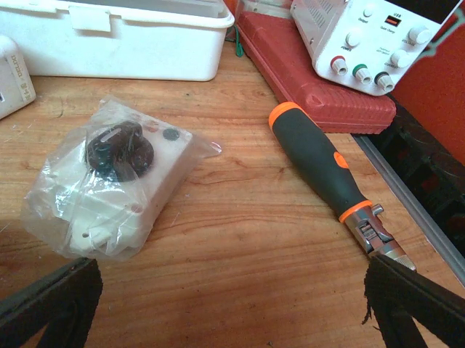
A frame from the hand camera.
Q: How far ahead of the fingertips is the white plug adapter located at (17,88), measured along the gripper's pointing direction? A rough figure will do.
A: Approximately 16 cm
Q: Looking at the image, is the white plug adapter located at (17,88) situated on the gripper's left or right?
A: Left
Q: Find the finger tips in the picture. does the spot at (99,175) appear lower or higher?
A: Higher
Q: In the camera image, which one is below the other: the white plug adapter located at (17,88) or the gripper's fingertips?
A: The gripper's fingertips
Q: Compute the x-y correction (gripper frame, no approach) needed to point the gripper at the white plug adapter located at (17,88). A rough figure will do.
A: Left 18 cm; up 3 cm
